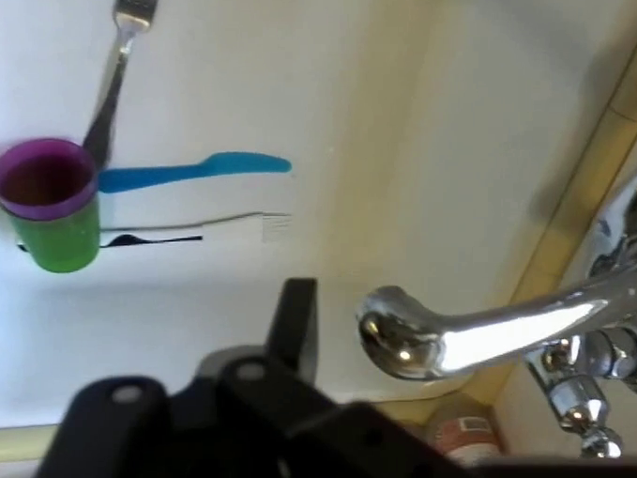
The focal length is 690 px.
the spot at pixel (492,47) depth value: 21.0 inches
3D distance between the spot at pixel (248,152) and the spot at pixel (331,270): 6.9 inches
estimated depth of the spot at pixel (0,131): 22.8 inches
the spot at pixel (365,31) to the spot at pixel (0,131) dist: 12.1 inches
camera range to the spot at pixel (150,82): 22.7 inches
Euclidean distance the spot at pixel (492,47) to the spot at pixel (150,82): 11.0 inches
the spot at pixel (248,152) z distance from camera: 25.1 inches
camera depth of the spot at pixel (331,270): 29.4 inches
